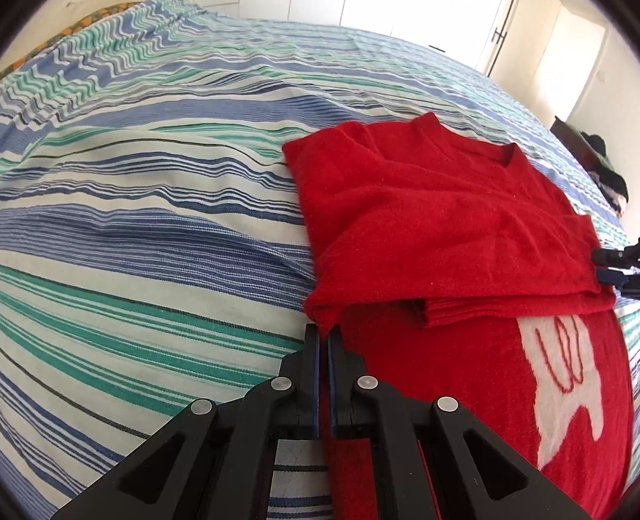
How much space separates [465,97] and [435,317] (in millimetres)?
519

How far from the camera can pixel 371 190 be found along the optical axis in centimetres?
14.4

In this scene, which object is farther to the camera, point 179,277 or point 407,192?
point 407,192

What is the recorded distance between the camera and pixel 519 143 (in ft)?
1.016

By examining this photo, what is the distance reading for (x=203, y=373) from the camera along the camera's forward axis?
9.2 cm

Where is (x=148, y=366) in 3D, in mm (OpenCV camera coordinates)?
(-76, 47, 88)

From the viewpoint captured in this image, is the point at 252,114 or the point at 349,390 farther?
the point at 252,114

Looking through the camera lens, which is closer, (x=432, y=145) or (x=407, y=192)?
(x=407, y=192)

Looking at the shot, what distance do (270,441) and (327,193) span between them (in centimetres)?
13.3

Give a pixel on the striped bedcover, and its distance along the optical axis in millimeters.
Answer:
(135,240), 123 millimeters

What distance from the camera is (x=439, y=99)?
334mm

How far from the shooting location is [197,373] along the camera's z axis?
0.301 feet

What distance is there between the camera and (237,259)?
0.415 ft

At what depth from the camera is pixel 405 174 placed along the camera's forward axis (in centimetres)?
16.8

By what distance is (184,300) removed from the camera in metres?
0.109

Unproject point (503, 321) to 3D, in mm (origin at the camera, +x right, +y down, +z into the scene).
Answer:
(106, 35, 118)

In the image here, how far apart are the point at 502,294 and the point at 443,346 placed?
0.162 ft

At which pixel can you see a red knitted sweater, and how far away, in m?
(427, 215), 0.132 m

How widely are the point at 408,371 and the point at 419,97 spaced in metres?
0.380
